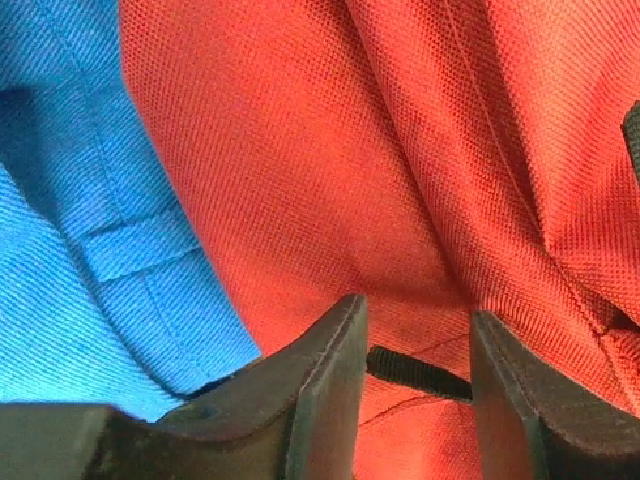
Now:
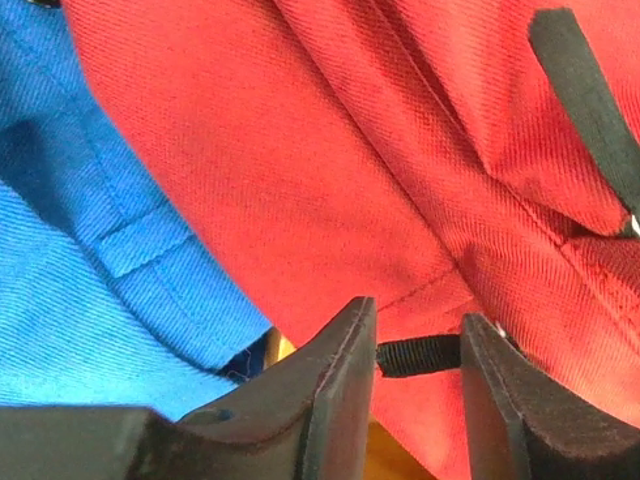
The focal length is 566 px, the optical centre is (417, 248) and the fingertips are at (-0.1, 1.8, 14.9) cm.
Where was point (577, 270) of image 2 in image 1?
[612, 362]
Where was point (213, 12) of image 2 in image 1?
[287, 25]
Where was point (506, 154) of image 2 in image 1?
[570, 235]
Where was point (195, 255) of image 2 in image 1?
[193, 271]
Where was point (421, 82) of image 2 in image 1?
[493, 144]
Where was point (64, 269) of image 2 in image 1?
[41, 263]
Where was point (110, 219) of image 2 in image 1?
[104, 216]
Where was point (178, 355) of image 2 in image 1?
[152, 376]
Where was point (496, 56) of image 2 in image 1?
[581, 136]
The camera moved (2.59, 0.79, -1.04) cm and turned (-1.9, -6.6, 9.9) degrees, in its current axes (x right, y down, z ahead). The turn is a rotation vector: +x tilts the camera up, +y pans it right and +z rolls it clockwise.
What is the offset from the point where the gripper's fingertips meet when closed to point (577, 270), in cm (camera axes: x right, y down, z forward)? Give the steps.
Same point in image 1: (612, 362)
Lens distortion: small
Without the rotation = (612, 362) rotated by (1.9, 6.6, -9.9) degrees = (703, 305)
Disparity in x = 703 - 577 = 126 px
Pixels from centre = 703 - 417 = 286 px
Depth = (focal length * move right - pixels from centre * move ahead) / disparity = (566 * 2.59 - 286 * (-1.04)) / 126 = (1465.94 - (-297.44)) / 126 = 1763.38 / 126 = 14.0 cm
Right of the camera = (x - centre x) * depth / focal length = (577 - 417) * 14.0 / 566 = 4.0 cm
Down from the camera = (y - centre y) * depth / focal length = (270 - 248) * 14.0 / 566 = 0.5 cm
From the fingertips = (right, down, depth) - fingertips = (4.0, 0.5, 14.0) - (-0.1, 1.8, 14.9) = (4.1, -1.3, -0.9) cm
Is that point where the fingertips would close? maybe
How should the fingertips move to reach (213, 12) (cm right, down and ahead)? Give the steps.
Same point in image 1: (287, 25)
Lens distortion: small
Without the rotation = (287, 25) rotated by (1.9, 6.6, -9.9) degrees = (315, 29)
Disparity in x = 315 - 213 = 102 px
Pixels from centre = 315 - 417 = -102 px
Depth = (focal length * move right - pixels from centre * move ahead) / disparity = (566 * 2.59 - (-102) * (-1.04)) / 102 = (1465.94 - 106.08) / 102 = 1359.86 / 102 = 13.3 cm
Right of the camera = (x - centre x) * depth / focal length = (213 - 417) * 13.3 / 566 = -4.8 cm
Down from the camera = (y - centre y) * depth / focal length = (12 - 248) * 13.3 / 566 = -5.5 cm
From the fingertips = (right, down, depth) - fingertips = (-4.8, -5.5, 13.3) - (-0.1, 1.8, 14.9) = (-4.7, -7.3, -1.6) cm
Is that point where the fingertips would close? no
